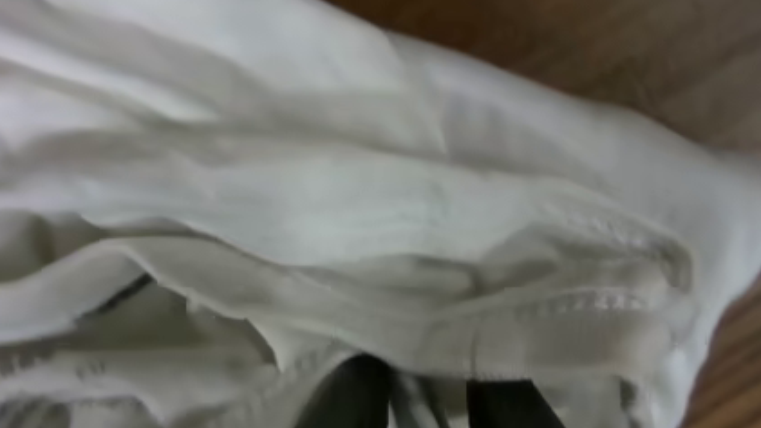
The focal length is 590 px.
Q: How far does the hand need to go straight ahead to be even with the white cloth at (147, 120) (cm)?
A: About 3.7 cm along the axis.
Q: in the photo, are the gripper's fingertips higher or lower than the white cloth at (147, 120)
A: In the photo, the gripper's fingertips appear lower than the white cloth at (147, 120).
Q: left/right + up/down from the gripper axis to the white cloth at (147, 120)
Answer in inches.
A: It's 2.3 in left and 1.1 in up in the gripper's frame.
